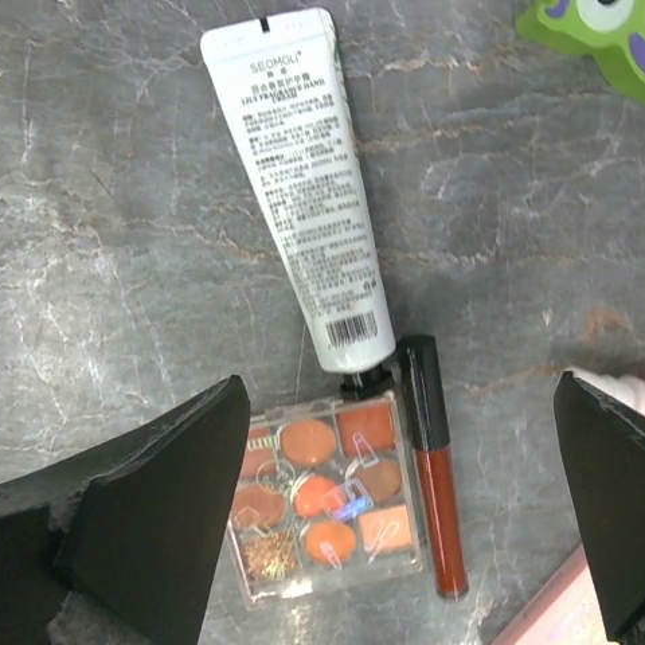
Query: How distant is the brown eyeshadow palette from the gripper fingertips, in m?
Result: 0.089 metres away.
